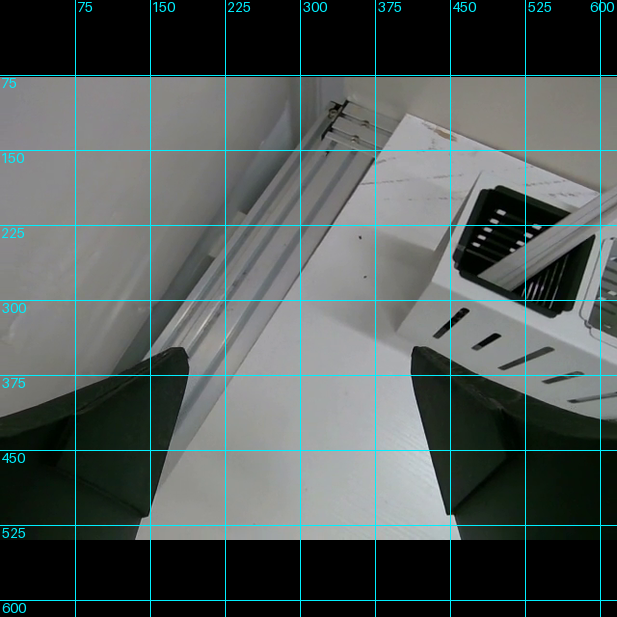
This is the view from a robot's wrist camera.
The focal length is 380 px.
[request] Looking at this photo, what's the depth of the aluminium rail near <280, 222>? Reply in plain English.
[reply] The depth at the aluminium rail near <280, 222> is 44.8 centimetres.
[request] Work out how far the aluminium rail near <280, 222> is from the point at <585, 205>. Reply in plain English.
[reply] The distance from the aluminium rail near <280, 222> to the point at <585, 205> is 29.8 centimetres.
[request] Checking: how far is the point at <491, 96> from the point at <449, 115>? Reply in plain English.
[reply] The vector from the point at <491, 96> to the point at <449, 115> has a length of 5.3 centimetres.
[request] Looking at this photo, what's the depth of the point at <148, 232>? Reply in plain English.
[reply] Relative to the camera, the point at <148, 232> sits at a depth of 38.6 centimetres.
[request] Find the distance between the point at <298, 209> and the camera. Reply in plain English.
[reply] Seen from the camera, the point at <298, 209> lies at a depth of 44.9 centimetres.
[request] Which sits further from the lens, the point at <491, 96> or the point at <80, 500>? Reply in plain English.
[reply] Of the point at <80, 500> and the point at <491, 96>, the more distant from the viewpoint is the point at <491, 96>.
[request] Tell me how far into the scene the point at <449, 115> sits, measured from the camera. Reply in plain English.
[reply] Along the camera's viewing axis, the point at <449, 115> is 45.3 centimetres out.
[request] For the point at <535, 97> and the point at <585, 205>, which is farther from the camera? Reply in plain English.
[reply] Depth comparison of the point at <535, 97> and the point at <585, 205>: the farther is the point at <535, 97>.
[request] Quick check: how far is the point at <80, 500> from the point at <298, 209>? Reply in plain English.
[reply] From the point at <80, 500> to the point at <298, 209> it is 40.4 centimetres.
